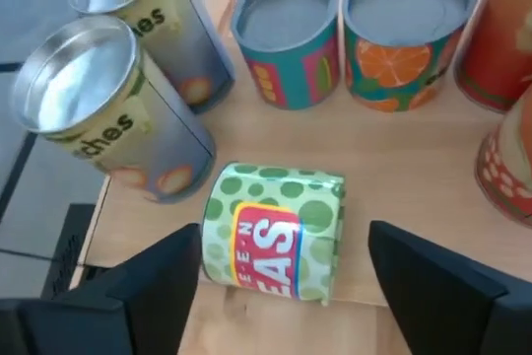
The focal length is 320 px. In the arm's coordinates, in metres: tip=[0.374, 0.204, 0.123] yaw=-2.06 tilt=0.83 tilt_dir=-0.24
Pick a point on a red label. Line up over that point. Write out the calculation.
Red label: pixel (274, 234)
Where the gripper would land: (296, 254)
Gap right in the picture ≈ -0.008 m
Gap up in the picture ≈ 0.009 m
Picture right, in the arm's axes = (cos(yaw), sin(yaw)) = (cos(-2.06), sin(-2.06)) = (-0.470, -0.883)
Picture up, in the arm's axes = (-sin(yaw), cos(yaw)) = (0.883, -0.470)
Move = gap right * picture right + gap up * picture up = -0.008 * (-0.470, -0.883) + 0.009 * (0.883, -0.470) = (0.012, 0.003) m
Goal = tip + move = (0.374, 0.204) + (0.012, 0.003) = (0.386, 0.207) m
Length of the move = sqrt(0.012^2 + 0.003^2) = 0.012 m
Already lined up (within 0.02 m)? 0.012 < 0.02, so yes
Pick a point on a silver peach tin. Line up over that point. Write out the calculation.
Silver peach tin: pixel (107, 108)
Where the gripper would land: (296, 254)
Gap right in the picture ≈ -0.071 m
Gap up in the picture ≈ 0.057 m
Picture right, in the arm's axes = (cos(yaw), sin(yaw)) = (cos(-2.06), sin(-2.06)) = (-0.470, -0.883)
Picture up, in the arm's axes = (-sin(yaw), cos(yaw)) = (0.883, -0.470)
Move = gap right * picture right + gap up * picture up = -0.071 * (-0.470, -0.883) + 0.057 * (0.883, -0.470) = (0.084, 0.036) m
Goal = tip + move = (0.374, 0.204) + (0.084, 0.036) = (0.458, 0.240) m
Length of the move = sqrt(0.084^2 + 0.036^2) = 0.091 m
Already lined up (within 0.02 m)? 0.091 >= 0.02, so no
